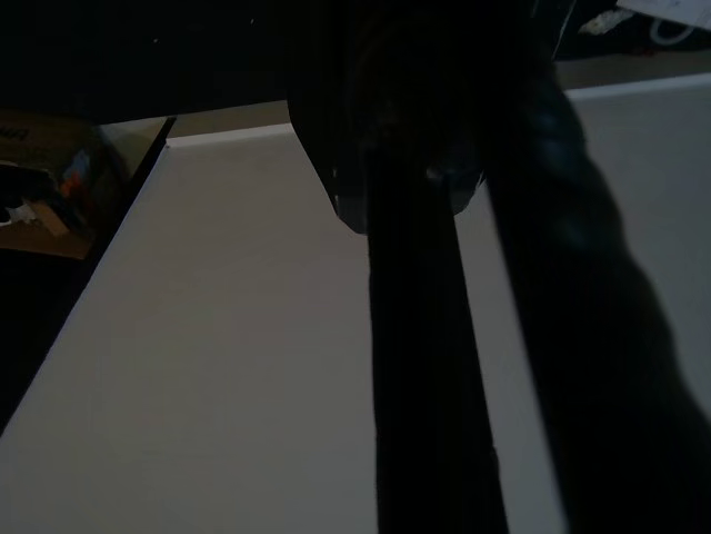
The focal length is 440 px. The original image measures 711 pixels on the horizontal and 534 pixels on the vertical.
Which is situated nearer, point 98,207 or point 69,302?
point 69,302

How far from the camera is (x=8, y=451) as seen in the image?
1.573ft

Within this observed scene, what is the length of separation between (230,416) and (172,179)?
0.450 meters

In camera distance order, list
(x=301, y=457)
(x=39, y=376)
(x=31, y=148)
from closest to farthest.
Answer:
(x=301, y=457) < (x=39, y=376) < (x=31, y=148)

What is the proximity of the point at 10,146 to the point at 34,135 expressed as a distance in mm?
45

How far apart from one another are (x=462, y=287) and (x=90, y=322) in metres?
0.630

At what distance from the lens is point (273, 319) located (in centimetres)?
51.6

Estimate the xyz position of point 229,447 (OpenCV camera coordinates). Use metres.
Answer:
(-0.128, 0.172, 0.436)

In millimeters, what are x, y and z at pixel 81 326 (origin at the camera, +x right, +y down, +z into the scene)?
(-360, 68, 571)

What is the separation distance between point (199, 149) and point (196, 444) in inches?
20.58

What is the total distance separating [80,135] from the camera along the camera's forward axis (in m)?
0.843

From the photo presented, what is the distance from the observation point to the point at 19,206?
0.894 metres

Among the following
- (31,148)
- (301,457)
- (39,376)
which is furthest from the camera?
(31,148)

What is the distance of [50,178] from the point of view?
0.801 metres

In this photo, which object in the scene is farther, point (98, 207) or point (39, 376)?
point (98, 207)

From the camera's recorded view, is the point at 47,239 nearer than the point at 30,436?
No

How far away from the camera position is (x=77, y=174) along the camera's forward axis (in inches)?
33.05

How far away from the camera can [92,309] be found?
58.5cm

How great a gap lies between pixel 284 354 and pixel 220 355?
77 millimetres

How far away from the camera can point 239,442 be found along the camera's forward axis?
43.8 cm

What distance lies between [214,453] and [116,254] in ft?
1.197

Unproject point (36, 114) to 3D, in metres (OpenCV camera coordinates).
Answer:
(-0.626, -0.312, 0.851)

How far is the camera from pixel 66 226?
0.934 meters
